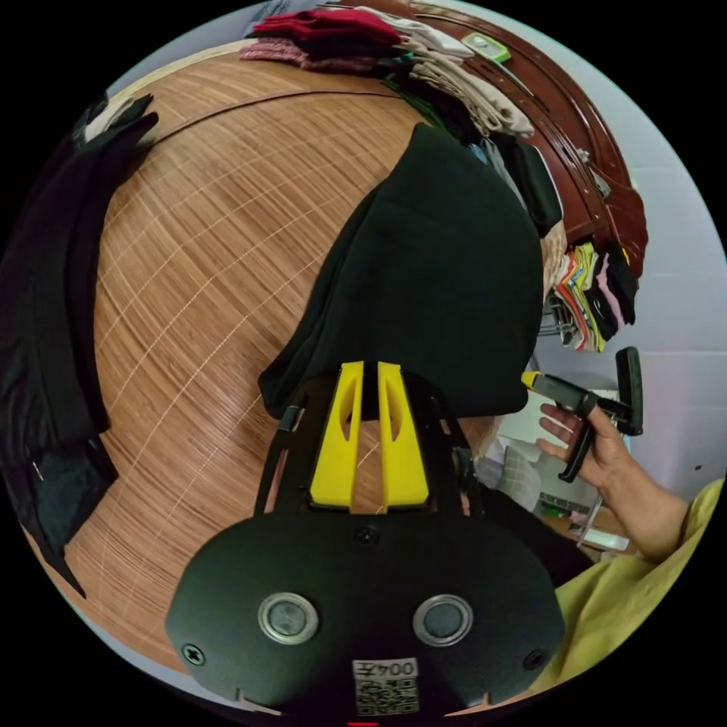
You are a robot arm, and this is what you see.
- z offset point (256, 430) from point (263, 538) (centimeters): 14.4
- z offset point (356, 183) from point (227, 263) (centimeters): 6.0
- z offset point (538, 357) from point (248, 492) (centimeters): 134.8
